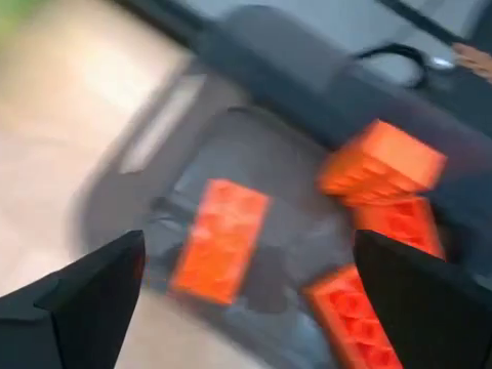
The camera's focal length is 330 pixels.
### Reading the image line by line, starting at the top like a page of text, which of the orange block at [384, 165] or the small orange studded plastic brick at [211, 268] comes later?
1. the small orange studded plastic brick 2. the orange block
1

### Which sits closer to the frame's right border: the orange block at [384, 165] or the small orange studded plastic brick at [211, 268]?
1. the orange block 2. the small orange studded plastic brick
1

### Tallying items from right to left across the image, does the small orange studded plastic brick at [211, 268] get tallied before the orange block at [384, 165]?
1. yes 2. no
2

